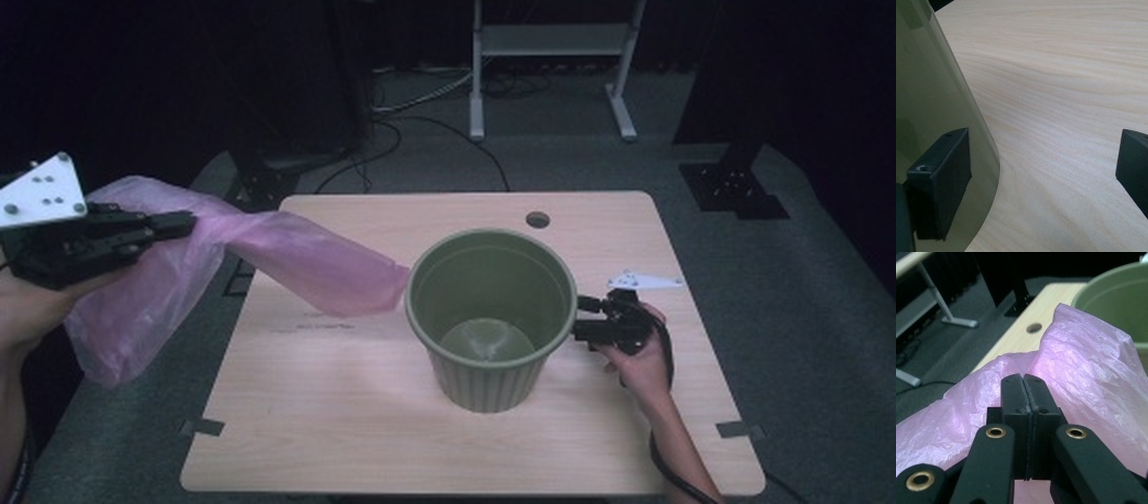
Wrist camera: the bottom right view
How far apart, point to point, are the spot at column 1015, row 285 and the spot at column 1048, row 431 (meters)? Number only.
2.00

In this picture, how far from the camera is the spot at column 1119, row 319 (meters)? Number only.
0.49

the spot at column 1048, row 431 vs the spot at column 909, row 381, which is further away
spot at column 909, row 381

Hey, which is nearer the camera, the spot at column 943, row 294 or the spot at column 1015, row 285?
spot at column 1015, row 285

Which of the spot at column 920, row 268 and the spot at column 978, row 311 is at the front, depth-wise?
spot at column 920, row 268

